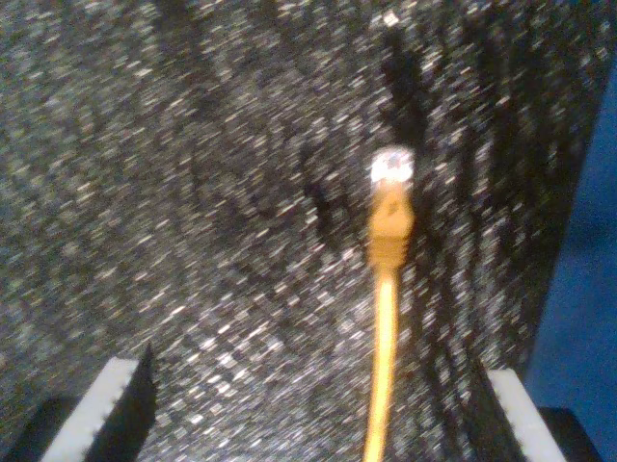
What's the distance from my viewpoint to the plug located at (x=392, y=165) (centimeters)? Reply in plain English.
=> Relative to the camera, the plug located at (x=392, y=165) sits at a depth of 20.2 cm.
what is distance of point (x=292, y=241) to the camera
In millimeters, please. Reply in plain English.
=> The depth of point (x=292, y=241) is 210 mm.
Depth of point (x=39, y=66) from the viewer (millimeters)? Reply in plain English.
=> The distance between the lens and point (x=39, y=66) is 188 mm.
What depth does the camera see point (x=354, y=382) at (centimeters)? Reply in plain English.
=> From where the picture was taken, point (x=354, y=382) is about 23.0 cm away.
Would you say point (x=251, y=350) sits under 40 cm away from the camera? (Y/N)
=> Y.
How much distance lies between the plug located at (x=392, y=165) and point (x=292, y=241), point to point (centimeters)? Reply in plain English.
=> The plug located at (x=392, y=165) and point (x=292, y=241) sit about 4.4 cm from each other.
